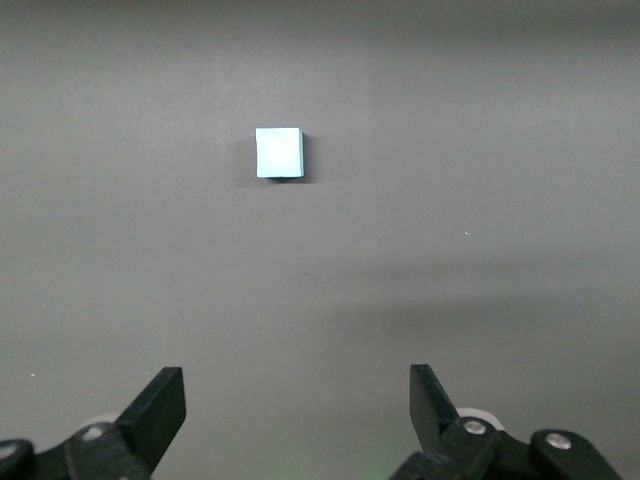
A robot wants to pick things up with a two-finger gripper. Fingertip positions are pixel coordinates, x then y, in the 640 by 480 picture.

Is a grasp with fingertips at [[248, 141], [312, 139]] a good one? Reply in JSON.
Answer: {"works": true}

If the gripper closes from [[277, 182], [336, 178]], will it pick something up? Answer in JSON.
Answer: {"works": false, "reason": "finger_hits_object"}

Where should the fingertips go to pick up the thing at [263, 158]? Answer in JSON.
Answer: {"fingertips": [[252, 154], [308, 153]]}

